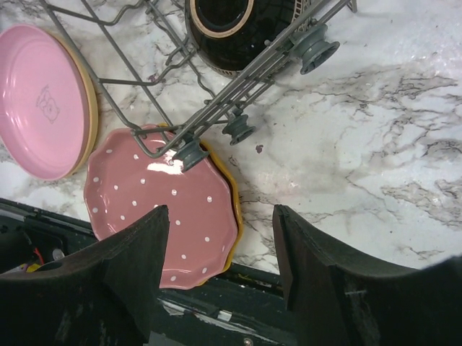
the pink plate at <128, 183> distance from fingertips	22 centimetres
